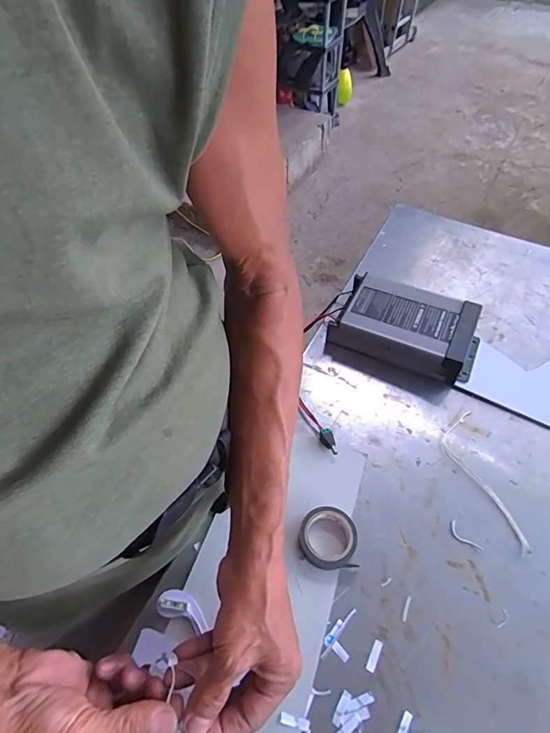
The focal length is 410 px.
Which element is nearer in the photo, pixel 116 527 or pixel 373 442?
pixel 116 527

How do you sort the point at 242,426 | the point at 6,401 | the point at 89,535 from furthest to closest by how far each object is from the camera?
the point at 242,426 > the point at 89,535 > the point at 6,401

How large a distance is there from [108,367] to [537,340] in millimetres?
587

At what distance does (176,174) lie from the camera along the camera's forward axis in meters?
0.220

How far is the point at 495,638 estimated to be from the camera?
1.241 feet

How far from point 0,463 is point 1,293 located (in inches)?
3.79

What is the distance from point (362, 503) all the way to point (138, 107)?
0.410 metres

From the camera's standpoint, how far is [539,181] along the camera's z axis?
2.307m

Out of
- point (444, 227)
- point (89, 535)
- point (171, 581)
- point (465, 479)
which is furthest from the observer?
point (444, 227)

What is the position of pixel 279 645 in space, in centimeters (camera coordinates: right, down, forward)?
(0.3, 20.1, 29.3)

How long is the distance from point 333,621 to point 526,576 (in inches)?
7.89

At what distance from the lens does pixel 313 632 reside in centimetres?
37.9

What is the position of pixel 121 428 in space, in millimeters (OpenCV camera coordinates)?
(-89, 36, 235)

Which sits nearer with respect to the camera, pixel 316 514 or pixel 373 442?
pixel 316 514

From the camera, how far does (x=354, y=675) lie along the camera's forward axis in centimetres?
36.1

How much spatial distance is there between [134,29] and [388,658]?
0.476 m

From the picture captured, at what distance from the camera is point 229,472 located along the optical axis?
1.132ft

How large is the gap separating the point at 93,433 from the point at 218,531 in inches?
9.94

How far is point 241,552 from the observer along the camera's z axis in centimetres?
31.3

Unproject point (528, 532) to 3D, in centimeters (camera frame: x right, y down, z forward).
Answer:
(26.6, 17.5, 42.7)

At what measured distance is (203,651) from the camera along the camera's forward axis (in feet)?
1.098

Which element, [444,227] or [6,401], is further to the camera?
[444,227]

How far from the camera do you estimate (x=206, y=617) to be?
38.3 cm
